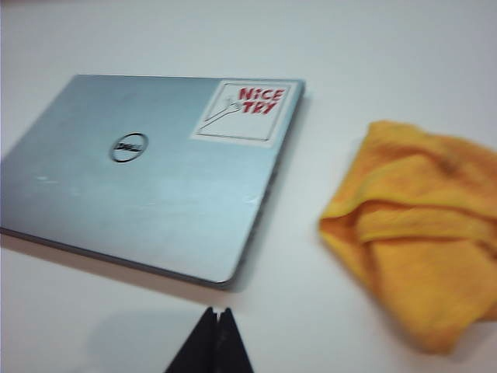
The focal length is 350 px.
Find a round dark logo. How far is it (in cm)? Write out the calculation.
Position in the image: (128, 148)
Endpoints: (110, 156), (147, 138)
Span in the image = sqrt((147 - 110)**2 + (156 - 138)**2) = 41 px
Actual span ~ 4.3 cm
Depth = focal length * actual span / span in the image = 350 * 4.3 / 41 = 36.7 cm
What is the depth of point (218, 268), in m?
0.27
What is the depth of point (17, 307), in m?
0.32
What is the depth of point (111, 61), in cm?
52.2
